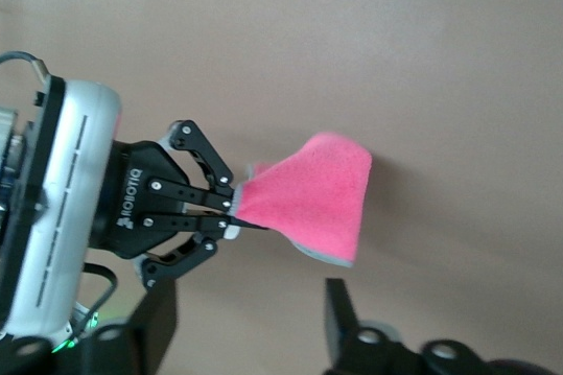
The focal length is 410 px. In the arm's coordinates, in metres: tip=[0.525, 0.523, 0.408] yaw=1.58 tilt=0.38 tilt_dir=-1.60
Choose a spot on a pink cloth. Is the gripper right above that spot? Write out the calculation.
Pink cloth: at (318, 195)
Going straight down, the gripper lands at: (351, 195)
Offset right in the picture ≈ -0.024 m
Offset up in the picture ≈ 0.001 m
Picture right, in the arm's axes = (cos(yaw), sin(yaw)) = (cos(1.58), sin(1.58)) = (-0.009, 1.000)
Picture up, in the arm's axes = (-sin(yaw), cos(yaw)) = (-1.000, -0.009)
Move = offset right · picture right + offset up · picture up = -0.024 · (-0.009, 1.000) + 0.001 · (-1.000, -0.009) = (-0.001, -0.024) m
New position = tip + move = (0.525, 0.523) + (-0.001, -0.024) = (0.524, 0.499) m
Distance to move = √((-0.001)² + (-0.024)²) = 0.024 m
Lined up (within 0.02 m)? 0.024 ≥ 0.02, so no
